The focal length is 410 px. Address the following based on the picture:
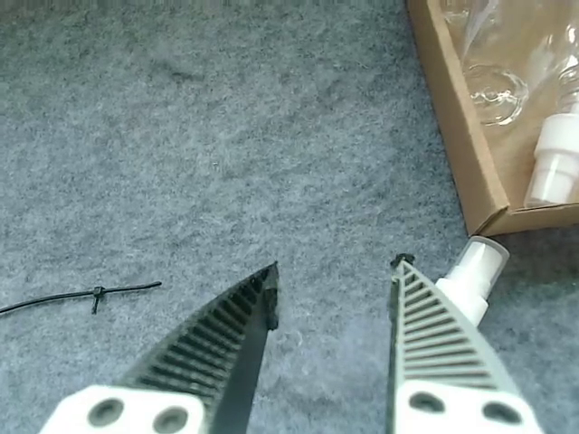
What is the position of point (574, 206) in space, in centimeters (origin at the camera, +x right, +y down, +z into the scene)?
(10.3, -0.4, 14.8)

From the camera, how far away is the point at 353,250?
198mm

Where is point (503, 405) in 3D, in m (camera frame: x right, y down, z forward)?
(0.039, 0.034, 0.074)

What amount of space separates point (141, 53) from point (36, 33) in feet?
0.29

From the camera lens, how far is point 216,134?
9.07 inches

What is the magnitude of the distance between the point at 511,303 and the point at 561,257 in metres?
0.03

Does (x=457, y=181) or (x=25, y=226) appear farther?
(x=25, y=226)

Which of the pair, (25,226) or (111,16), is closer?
(25,226)

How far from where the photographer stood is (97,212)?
229mm

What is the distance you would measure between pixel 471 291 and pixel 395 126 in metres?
0.09

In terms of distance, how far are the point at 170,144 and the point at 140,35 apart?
0.275ft

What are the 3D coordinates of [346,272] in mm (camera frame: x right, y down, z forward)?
(27, 27, 195)

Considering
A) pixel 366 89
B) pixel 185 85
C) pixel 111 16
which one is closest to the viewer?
pixel 366 89

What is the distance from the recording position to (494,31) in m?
0.22

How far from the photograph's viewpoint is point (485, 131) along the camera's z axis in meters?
0.20

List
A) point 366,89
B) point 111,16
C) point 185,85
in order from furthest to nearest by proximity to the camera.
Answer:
point 111,16, point 185,85, point 366,89

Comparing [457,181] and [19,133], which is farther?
[19,133]

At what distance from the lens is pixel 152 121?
0.24 meters

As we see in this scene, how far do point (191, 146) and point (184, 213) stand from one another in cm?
4.0

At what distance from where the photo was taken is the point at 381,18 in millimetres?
234

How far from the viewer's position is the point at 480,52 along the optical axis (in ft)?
0.71

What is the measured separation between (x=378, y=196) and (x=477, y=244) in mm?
50

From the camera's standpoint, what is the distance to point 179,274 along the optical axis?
210 millimetres
